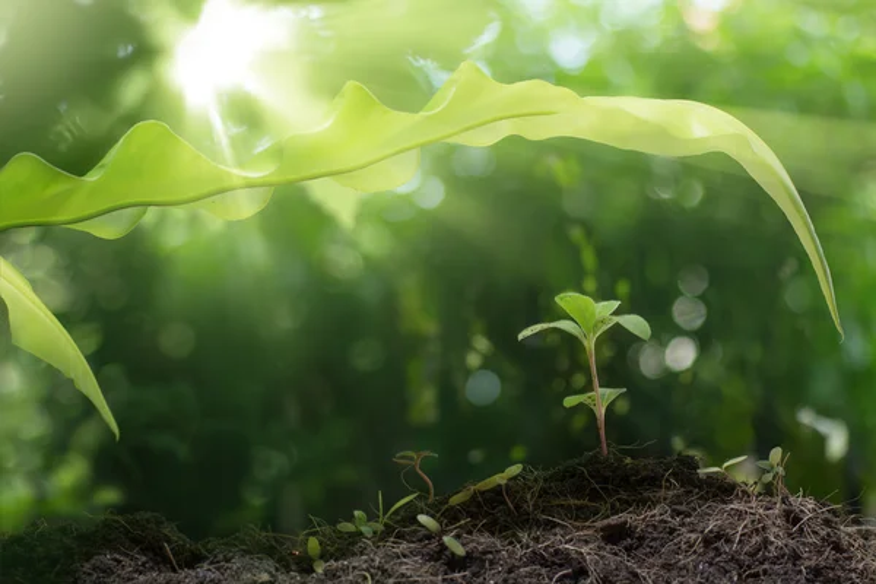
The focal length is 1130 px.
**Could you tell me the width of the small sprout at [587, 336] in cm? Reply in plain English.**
In reality, the small sprout at [587, 336] is 5.2 centimetres wide.

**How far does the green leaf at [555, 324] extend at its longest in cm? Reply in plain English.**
In real life, the green leaf at [555, 324] is about 2.5 centimetres long.

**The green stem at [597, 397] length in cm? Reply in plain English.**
The estimate for the length of the green stem at [597, 397] is 4.6 centimetres.

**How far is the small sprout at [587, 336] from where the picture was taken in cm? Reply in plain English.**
By my estimate, the small sprout at [587, 336] is 45.1 centimetres from the camera.

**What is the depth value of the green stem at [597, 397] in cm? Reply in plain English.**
Relative to the camera, the green stem at [597, 397] sits at a depth of 44.6 centimetres.

